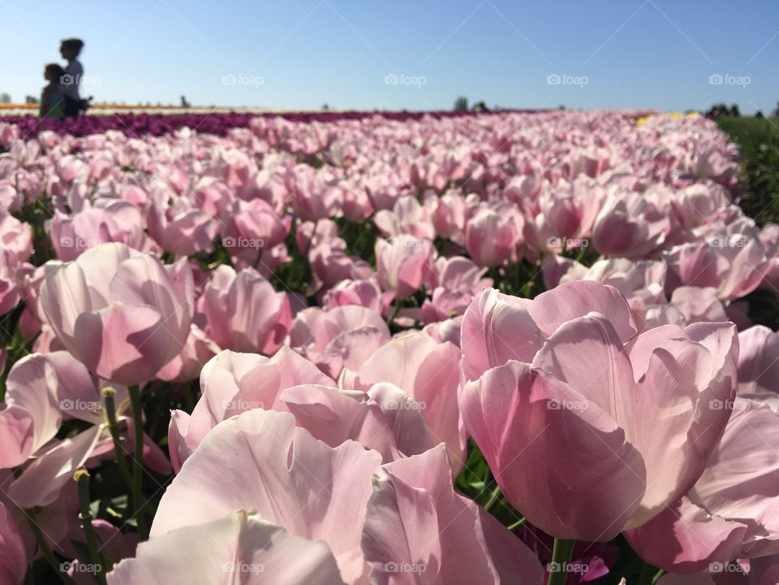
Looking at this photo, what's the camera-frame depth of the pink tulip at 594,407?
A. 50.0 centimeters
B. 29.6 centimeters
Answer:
B. 29.6 centimeters
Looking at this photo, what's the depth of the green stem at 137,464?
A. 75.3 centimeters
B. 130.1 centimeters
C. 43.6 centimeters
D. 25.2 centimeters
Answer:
C. 43.6 centimeters
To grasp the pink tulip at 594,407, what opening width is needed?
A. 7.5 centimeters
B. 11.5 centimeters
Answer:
A. 7.5 centimeters
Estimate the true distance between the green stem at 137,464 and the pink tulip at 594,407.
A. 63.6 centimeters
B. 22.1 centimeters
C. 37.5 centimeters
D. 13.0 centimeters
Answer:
B. 22.1 centimeters
